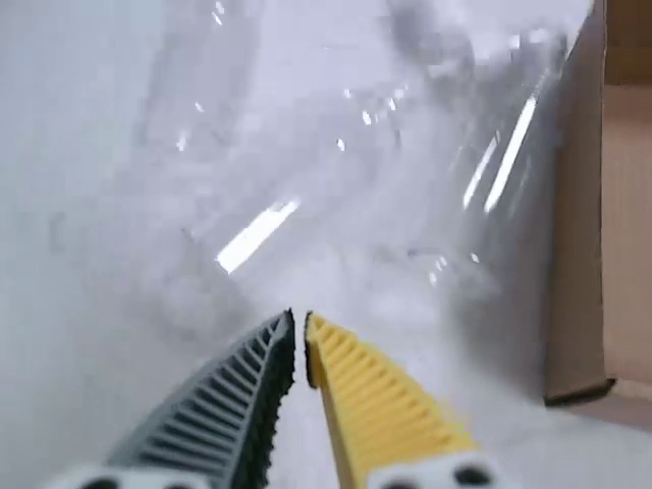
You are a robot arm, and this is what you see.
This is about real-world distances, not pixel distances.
the spot at (384, 25)–the spot at (282, 210) distance: 12.4 cm
nearest pick (the spot at (392, 392), the spot at (538, 45)): the spot at (392, 392)
the spot at (392, 392) / the spot at (538, 45) distance: 23.0 cm
the spot at (384, 25) distance from viewpoint: 26.2 cm
the spot at (620, 292) z-depth: 19.7 cm
